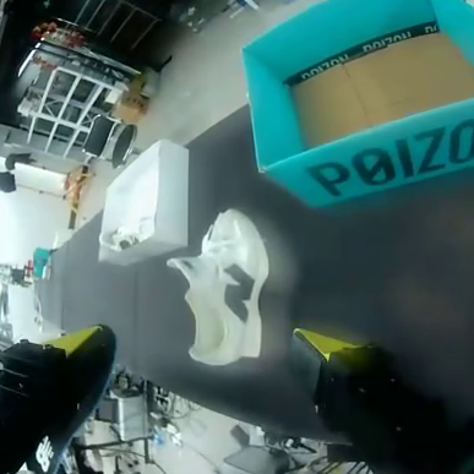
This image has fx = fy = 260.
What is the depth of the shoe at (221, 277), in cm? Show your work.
Actual size ≈ 23.6 cm
Edge pixels: (209, 228), (241, 356)
Size in pixels = √((241 - 209)² + (356 - 228)²) = 132 px
Distance from the camera = focal length × actual size / size in pixels = 260 × 23.6 / 132 = 46.5 cm
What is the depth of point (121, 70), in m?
2.866
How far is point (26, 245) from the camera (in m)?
3.926
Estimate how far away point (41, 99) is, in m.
3.188
